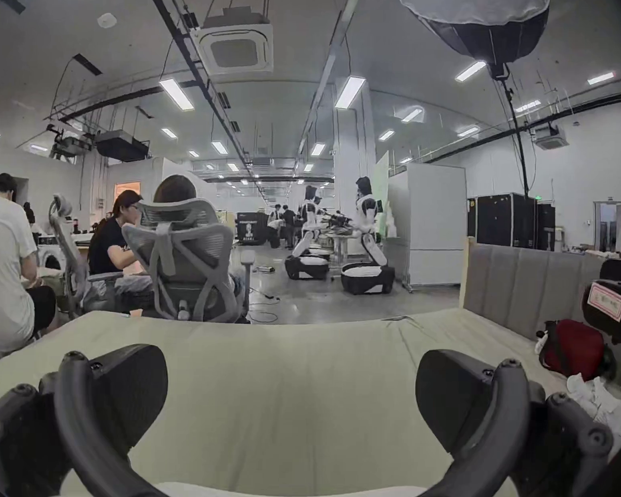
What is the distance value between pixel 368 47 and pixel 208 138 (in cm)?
555.8

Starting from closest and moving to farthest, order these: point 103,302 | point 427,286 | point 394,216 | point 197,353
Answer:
point 197,353 → point 103,302 → point 427,286 → point 394,216

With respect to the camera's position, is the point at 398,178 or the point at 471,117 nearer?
the point at 398,178

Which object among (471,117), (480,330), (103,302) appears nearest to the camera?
(480,330)

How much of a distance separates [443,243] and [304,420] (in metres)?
3.21

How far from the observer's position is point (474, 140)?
18.930ft

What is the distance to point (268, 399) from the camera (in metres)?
0.49

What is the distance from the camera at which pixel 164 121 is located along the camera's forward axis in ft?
18.38

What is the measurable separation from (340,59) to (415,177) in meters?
3.72

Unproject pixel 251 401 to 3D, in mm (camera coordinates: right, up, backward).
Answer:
(-140, -382, -474)

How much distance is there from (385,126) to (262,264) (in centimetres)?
557.0

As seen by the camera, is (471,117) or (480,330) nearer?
(480,330)

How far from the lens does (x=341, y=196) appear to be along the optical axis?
5853 mm

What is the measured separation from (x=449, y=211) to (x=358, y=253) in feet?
5.51

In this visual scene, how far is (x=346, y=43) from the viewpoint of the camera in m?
3.50

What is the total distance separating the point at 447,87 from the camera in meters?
4.67

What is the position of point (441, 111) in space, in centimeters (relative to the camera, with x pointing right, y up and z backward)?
(457.1, 460.0, -609.6)

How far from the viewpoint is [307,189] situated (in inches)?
150.97

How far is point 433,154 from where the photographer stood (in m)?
7.02

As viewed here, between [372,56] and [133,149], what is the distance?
22.311 ft

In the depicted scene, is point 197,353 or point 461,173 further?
point 461,173

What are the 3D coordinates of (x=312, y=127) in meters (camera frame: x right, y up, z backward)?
(0.101, 3.819, -6.538)

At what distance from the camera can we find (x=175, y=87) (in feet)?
9.28
